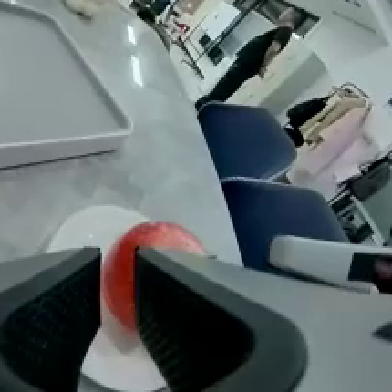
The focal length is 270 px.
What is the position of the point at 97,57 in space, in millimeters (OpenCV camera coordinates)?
(-176, -255, 442)

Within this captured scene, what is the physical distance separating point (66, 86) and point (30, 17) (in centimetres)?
16.1

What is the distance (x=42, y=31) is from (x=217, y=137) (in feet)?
2.320

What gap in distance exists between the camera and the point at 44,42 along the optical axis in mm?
307

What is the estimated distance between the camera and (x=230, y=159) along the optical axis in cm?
87.5

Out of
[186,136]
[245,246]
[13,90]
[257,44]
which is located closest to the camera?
[13,90]

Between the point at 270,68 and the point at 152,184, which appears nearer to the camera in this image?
the point at 152,184

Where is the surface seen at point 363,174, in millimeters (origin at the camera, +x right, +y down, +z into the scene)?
(1688, -146, 2751)

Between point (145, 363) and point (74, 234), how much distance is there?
4.53 inches

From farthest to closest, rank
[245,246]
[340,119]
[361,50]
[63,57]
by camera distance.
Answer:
[361,50] > [340,119] > [245,246] > [63,57]

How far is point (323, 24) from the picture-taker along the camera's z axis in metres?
4.011

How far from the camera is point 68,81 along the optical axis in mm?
304

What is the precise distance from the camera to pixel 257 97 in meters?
4.049

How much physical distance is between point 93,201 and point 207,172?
266mm

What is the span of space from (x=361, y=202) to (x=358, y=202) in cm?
3.8

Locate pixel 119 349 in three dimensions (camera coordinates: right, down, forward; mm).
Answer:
(-50, 115, 197)

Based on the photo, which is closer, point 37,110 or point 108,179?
point 37,110

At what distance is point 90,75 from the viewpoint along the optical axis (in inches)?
13.08

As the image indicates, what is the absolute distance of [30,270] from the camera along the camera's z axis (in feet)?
0.273

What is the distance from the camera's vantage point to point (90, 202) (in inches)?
9.98

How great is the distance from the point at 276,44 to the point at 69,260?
3034 millimetres

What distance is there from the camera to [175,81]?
0.689 meters

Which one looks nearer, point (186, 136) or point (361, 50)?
point (186, 136)
